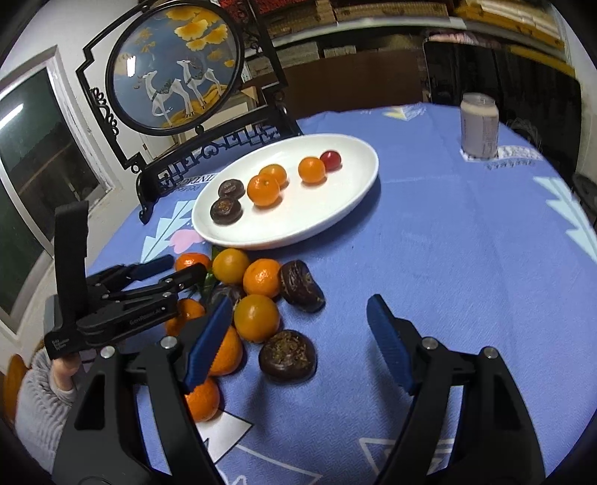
What depth does the camera see the point at x=313, y=422 at in cm? Tell me briefly.

Estimated at 11.6 centimeters.

What's the depth to the point at x=204, y=371 in cm? Tell me briefly.

7.2 centimeters from the camera.

The point at x=129, y=150 is how far from the point at x=204, y=371 in cm? Tell me briefly.

About 151.4 centimeters.

Please tell me the depth of the point at x=140, y=243 as seen from the camera. Use cm. Tell me briefly.

35.8 centimeters or so.

Say whether the point at x=459, y=309 sits closer to the lens than the point at x=129, y=150 does.

yes

